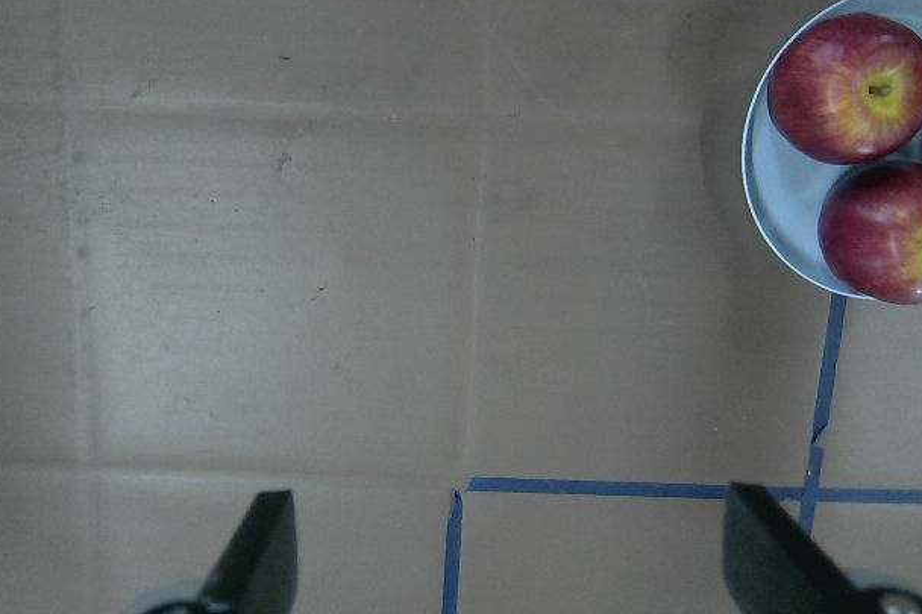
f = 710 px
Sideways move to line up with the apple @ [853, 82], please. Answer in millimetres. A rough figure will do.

189 mm to the right

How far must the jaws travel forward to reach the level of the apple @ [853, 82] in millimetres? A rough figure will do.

211 mm

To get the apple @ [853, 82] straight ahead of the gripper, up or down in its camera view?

up

